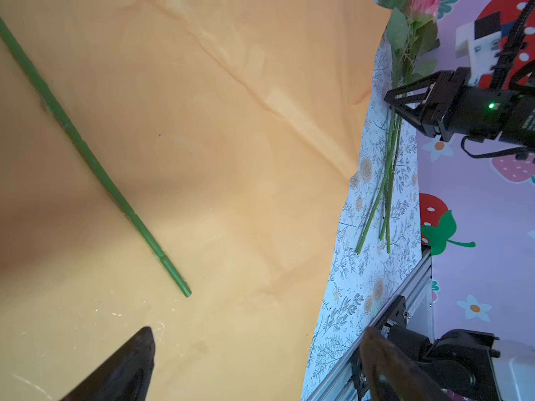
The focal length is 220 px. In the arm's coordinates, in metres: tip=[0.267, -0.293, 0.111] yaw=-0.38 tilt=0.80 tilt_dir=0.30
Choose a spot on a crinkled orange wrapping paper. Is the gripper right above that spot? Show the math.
Crinkled orange wrapping paper: at (213, 98)
Going straight down, the gripper lands at: (176, 283)
Gap right in the picture ~ 0.030 m
Gap up in the picture ~ 0.138 m
Picture right, in the arm's axes = (cos(yaw), sin(yaw)) = (cos(-0.38), sin(-0.38)) = (0.929, -0.371)
Picture up, in the arm's axes = (-sin(yaw), cos(yaw)) = (0.371, 0.929)
Move = gap right * picture right + gap up * picture up = 0.030 * (0.929, -0.371) + 0.138 * (0.371, 0.929) = (0.079, 0.117) m
Target = tip + move = (0.267, -0.293) + (0.079, 0.117) = (0.346, -0.176) m
Distance to move = sqrt(0.079**2 + 0.117**2) = 0.141 m
Lined up (within 0.02 m)? 0.141 >= 0.02, so no
